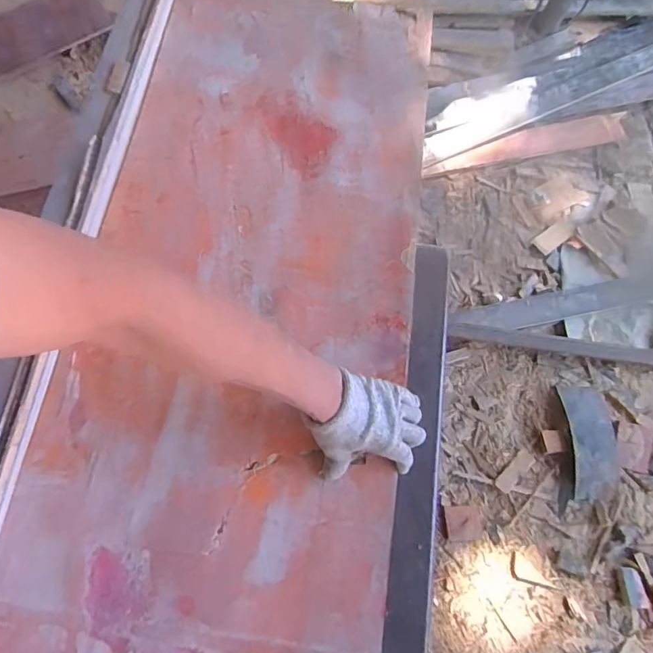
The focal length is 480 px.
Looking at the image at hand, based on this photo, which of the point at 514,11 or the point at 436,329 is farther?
the point at 514,11

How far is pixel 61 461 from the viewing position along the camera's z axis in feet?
1.91

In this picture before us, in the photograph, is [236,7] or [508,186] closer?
[236,7]

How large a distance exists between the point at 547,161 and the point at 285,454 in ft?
4.71

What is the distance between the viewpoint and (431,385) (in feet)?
2.13

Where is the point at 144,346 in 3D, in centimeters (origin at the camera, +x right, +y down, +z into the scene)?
(-12.6, 1.4, 33.0)

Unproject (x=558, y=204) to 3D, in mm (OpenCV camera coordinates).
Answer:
(724, -381, 1527)

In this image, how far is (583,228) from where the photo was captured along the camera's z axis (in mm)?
1513

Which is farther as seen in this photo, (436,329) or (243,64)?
(243,64)

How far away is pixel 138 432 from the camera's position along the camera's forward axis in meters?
0.60

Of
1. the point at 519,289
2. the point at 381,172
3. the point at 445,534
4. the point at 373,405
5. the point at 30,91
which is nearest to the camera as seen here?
the point at 373,405

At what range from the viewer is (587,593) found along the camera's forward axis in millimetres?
631

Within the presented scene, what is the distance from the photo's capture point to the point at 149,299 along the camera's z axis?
29.6 cm

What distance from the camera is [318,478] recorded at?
1.928 feet

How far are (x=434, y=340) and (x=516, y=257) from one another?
95.4 centimetres

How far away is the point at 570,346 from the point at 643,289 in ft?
2.97

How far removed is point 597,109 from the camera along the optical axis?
65.58 inches

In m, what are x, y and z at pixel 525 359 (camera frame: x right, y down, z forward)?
(0.304, 0.051, 0.740)

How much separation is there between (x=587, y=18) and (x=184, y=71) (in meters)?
1.67

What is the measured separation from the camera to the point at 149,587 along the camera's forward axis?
1.792ft

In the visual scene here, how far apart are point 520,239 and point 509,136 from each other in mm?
370

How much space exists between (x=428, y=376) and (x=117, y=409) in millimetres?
409

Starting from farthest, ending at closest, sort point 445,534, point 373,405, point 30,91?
point 30,91 → point 445,534 → point 373,405
